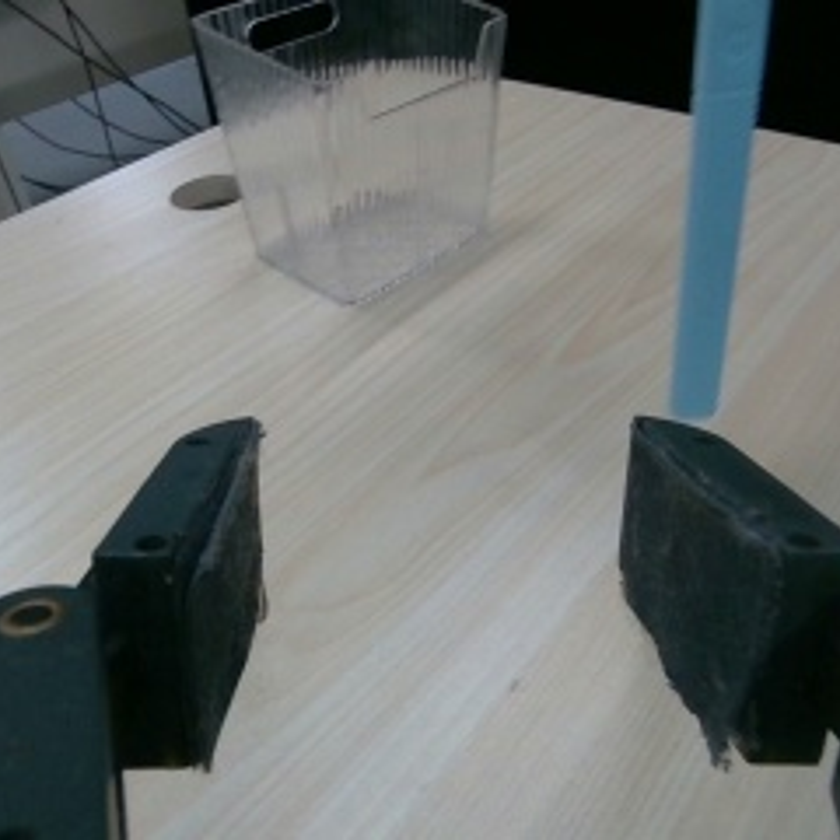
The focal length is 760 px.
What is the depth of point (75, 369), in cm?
33.8
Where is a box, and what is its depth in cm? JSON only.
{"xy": [358, 145], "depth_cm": 30.7}
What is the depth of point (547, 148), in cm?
47.6
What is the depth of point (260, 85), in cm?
30.8
